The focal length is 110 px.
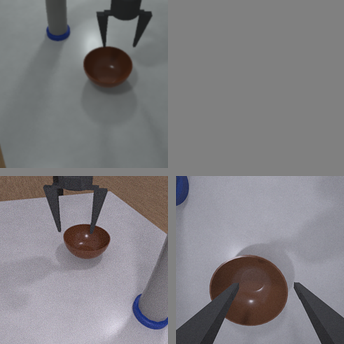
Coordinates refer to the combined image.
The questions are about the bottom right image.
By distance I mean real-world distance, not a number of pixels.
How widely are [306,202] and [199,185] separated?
22.7 cm

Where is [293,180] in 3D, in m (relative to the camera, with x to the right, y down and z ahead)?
(0.069, -0.163, 0.218)

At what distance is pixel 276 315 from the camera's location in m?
0.222

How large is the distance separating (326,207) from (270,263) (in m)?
0.176

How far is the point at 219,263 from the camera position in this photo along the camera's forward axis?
0.273 meters

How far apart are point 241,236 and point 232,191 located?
0.093 meters

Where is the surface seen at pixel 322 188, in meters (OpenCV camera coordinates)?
(0.131, -0.148, 0.217)

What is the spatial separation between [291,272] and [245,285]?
0.121 metres

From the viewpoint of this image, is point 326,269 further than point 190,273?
No

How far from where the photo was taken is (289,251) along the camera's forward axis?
254mm

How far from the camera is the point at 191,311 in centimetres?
31.3

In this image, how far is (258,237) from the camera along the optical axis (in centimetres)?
25.1

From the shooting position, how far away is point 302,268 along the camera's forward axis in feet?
0.857

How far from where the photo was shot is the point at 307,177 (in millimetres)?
215

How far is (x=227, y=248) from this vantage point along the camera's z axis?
0.262 meters
